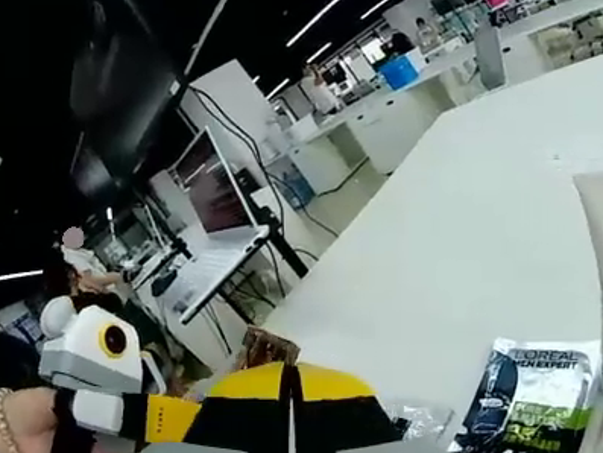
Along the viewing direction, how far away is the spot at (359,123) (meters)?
2.91
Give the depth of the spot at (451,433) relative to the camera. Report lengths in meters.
0.21
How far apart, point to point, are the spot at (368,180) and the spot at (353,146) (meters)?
0.58
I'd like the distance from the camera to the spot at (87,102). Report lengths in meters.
0.69
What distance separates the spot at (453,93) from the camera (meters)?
2.49
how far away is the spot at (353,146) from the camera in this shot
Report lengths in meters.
3.73
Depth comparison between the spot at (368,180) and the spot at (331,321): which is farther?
spot at (368,180)
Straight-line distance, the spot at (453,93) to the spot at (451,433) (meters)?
2.93
